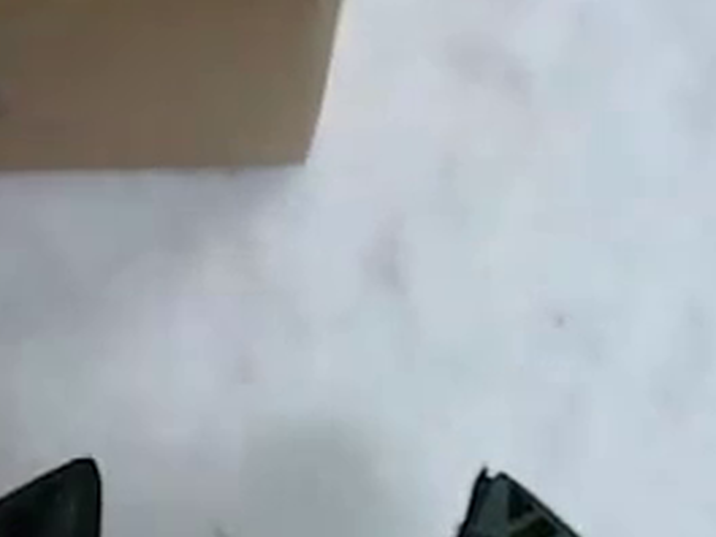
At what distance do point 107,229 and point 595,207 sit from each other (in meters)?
0.078

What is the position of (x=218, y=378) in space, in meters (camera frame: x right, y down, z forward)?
(-0.022, 0.017, 0.191)

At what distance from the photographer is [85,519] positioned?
13.1 cm

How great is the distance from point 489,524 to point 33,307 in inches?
3.64

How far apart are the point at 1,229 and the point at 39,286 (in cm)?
1.1

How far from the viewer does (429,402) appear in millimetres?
194

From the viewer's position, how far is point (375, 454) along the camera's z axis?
191 millimetres

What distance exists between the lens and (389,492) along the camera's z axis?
18.9 centimetres

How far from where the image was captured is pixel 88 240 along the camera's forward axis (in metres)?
0.194

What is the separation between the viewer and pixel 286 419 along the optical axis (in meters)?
0.190

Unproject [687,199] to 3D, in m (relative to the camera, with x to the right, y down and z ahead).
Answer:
(0.052, -0.011, 0.207)

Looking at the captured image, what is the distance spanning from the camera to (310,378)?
193 millimetres

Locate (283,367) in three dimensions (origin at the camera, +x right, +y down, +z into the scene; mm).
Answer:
(-12, 16, 193)

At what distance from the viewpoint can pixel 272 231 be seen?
0.649 feet

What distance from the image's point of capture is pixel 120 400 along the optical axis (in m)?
0.188
